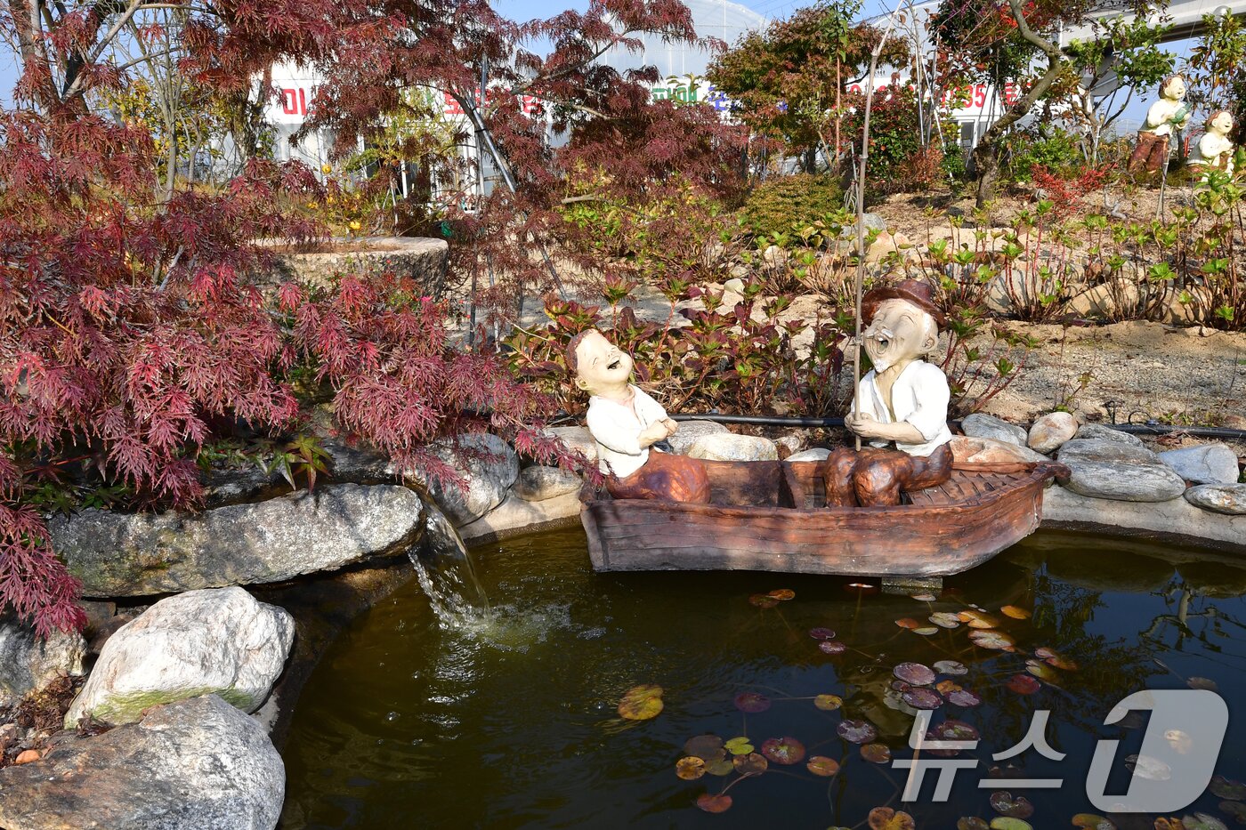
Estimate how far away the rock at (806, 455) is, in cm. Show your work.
Endpoints: (787, 457), (830, 453)
Physical size ≈ 19.6 cm
Size in pixels = √((830 − 787)² + (457 − 453)²) = 43 px
Focal length ≈ 760 px
Depth = focal length × physical size ÷ size in pixels = 760 × 19.6 ÷ 43 = 346.4 cm
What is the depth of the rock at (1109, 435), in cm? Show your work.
Endpoints: (1076, 433), (1144, 443)
Physical size ≈ 30.8 cm
Size in pixels = √((1144 − 1076)² + (443 − 433)²) = 69 px
Depth = focal length × physical size ÷ size in pixels = 760 × 30.8 ÷ 69 = 339.2 cm
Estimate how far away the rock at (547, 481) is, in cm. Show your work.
Endpoints: (513, 485), (581, 484)
Physical size ≈ 28.8 cm
Size in pixels = √((581 − 513)² + (485 − 484)²) = 68 px
Depth = focal length × physical size ÷ size in pixels = 760 × 28.8 ÷ 68 = 321.9 cm
